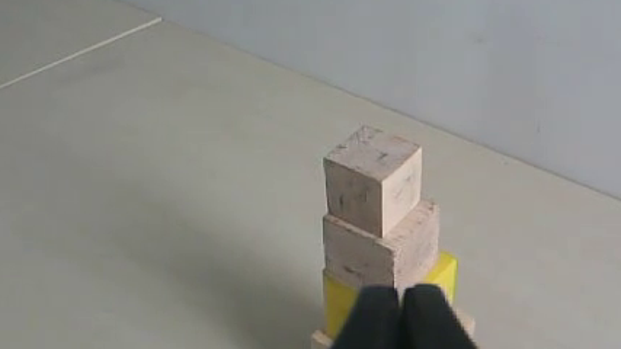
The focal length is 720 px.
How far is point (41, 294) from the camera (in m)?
0.617
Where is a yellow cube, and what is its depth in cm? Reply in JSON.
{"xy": [341, 297], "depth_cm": 44.5}
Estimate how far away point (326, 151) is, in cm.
78.9
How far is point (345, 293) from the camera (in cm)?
44.0
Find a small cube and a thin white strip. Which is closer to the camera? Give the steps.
Small cube: pixel (373, 170), depth ≈ 39.7 cm
Thin white strip: pixel (156, 21), depth ≈ 106.4 cm
Depths: 39.7 < 106.4
Closer: small cube
